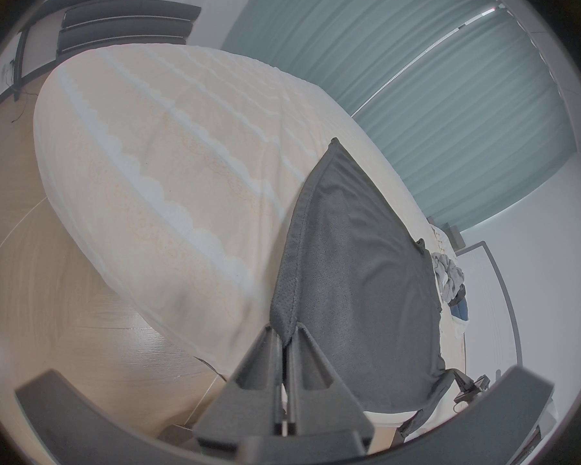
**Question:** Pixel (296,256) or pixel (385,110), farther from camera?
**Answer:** Pixel (385,110).

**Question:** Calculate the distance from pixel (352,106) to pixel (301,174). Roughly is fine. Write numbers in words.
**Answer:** One hundred fifty-two centimetres.

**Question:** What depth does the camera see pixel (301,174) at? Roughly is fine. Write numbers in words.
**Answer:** Twenty-one centimetres.

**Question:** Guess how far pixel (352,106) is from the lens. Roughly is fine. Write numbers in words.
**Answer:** One hundred twenty-one centimetres.

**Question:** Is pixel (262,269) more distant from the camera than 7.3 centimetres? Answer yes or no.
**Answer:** Yes.

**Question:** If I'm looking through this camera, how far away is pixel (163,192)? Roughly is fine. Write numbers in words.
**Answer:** Ten centimetres.

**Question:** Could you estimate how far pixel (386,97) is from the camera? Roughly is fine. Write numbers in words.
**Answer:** One hundred five centimetres.

